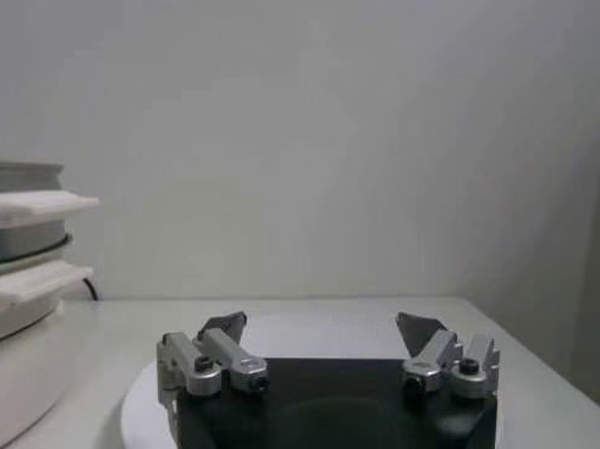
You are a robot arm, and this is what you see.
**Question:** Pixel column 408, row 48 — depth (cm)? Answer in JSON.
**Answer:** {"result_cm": 62.5}

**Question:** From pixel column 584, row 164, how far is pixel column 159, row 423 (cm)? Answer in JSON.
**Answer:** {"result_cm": 73.6}

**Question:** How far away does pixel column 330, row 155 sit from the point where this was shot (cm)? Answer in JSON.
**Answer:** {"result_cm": 64.9}

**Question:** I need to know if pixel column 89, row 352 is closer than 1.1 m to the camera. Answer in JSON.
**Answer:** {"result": true}

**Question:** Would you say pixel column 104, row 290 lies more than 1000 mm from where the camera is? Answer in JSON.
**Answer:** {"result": false}

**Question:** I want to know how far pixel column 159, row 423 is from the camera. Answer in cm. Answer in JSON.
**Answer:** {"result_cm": 31.6}

